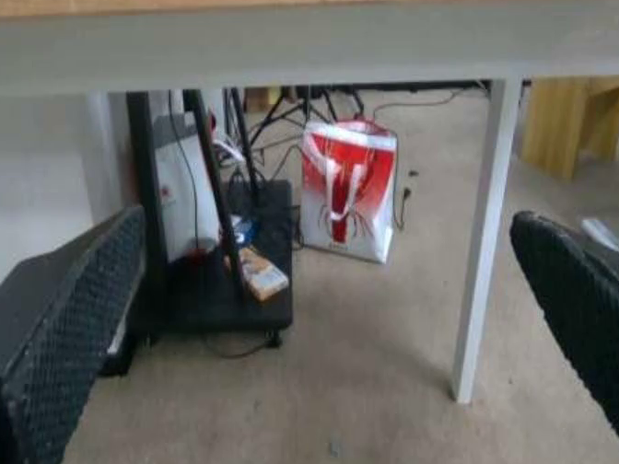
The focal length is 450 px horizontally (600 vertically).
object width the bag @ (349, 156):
11 in
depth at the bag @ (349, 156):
51 in
